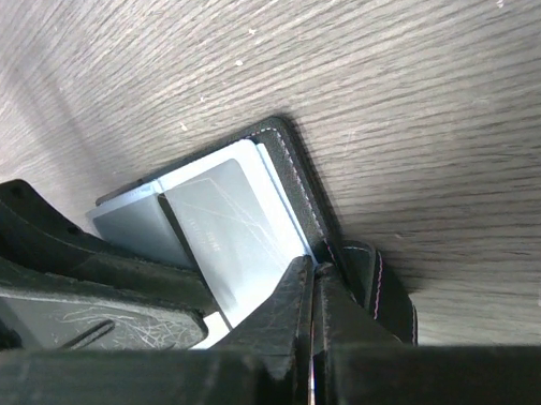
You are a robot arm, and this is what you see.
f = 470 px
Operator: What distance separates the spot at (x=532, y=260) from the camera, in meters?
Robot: 0.099
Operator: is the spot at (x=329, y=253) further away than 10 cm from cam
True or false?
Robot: True.
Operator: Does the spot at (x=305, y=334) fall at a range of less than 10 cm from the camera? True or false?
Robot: True.
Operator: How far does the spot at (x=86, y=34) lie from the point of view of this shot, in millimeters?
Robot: 200
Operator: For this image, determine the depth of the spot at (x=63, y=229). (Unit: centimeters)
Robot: 22.2
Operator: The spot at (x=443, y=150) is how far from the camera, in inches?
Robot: 4.1
